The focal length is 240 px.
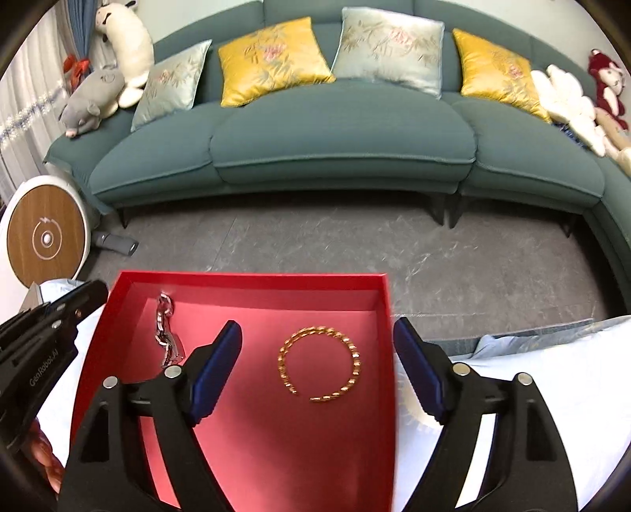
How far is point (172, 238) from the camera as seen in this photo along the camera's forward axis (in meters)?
0.857

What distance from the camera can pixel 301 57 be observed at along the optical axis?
66.0 centimetres

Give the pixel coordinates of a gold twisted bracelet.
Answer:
(320, 362)

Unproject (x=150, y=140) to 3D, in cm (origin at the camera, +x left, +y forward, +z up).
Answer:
(58.0, 63.6, 40.6)

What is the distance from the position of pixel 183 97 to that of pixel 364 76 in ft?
2.348

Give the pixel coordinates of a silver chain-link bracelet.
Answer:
(166, 335)

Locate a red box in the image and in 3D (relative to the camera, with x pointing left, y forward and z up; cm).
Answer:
[252,282], at (4.5, 16.9, -1.9)

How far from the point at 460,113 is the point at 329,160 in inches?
17.01

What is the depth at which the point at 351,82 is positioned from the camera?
0.690 m

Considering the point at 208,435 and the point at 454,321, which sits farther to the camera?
the point at 454,321

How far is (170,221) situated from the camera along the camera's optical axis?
0.929m

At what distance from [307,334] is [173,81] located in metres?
1.127

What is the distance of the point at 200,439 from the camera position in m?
0.127

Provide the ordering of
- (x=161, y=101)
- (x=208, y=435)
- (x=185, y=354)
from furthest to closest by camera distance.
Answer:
(x=161, y=101) → (x=185, y=354) → (x=208, y=435)

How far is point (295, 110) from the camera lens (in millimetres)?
559

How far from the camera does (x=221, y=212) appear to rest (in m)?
0.910

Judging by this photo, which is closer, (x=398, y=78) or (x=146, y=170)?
(x=146, y=170)

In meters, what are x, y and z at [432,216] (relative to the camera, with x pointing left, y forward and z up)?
(-0.414, 0.785, 0.139)

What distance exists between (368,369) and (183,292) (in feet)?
0.546

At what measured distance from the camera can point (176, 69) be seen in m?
0.688
